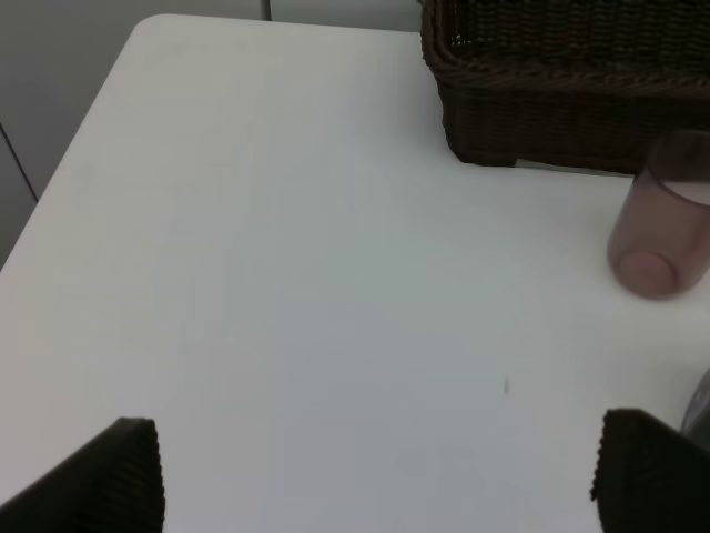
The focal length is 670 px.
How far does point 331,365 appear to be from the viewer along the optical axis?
421 mm

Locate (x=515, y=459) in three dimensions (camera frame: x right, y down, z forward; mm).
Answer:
(88, 107, 386)

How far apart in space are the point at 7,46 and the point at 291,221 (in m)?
0.43

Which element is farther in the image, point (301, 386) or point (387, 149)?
point (387, 149)

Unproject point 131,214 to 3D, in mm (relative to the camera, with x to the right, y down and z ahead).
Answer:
(-167, -41, 494)

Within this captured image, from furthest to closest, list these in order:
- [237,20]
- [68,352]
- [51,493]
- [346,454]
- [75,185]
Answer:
[237,20]
[75,185]
[68,352]
[346,454]
[51,493]

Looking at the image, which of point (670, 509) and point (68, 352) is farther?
point (68, 352)

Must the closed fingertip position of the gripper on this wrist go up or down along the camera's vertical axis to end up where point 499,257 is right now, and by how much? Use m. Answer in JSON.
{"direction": "up", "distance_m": 0.040}

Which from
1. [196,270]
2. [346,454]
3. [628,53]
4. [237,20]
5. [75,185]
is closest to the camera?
[346,454]

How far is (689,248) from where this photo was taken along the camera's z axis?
1.348 feet

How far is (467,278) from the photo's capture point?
18.41 inches

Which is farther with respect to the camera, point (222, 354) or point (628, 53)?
point (628, 53)

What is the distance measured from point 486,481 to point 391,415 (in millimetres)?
65

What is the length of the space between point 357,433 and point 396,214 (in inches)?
7.02

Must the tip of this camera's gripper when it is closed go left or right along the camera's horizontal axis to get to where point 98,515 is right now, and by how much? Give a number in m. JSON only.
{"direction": "left", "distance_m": 0.040}

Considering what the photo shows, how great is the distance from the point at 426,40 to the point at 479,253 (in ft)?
0.51

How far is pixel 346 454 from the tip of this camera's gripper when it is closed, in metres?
0.27

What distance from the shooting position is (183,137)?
548 mm

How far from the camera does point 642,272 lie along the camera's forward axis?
443mm

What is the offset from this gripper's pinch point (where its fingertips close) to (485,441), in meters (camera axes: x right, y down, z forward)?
(0.069, 0.069, 0.269)

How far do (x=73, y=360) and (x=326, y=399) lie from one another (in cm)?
15.8

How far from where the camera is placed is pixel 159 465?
0.12m

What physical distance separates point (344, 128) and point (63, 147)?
42.2 centimetres

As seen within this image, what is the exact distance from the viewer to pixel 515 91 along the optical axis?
1.525ft

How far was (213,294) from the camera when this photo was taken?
0.45m

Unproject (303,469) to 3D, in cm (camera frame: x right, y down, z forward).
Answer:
(-3.2, 11.1, 37.9)

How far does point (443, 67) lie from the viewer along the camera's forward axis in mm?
456
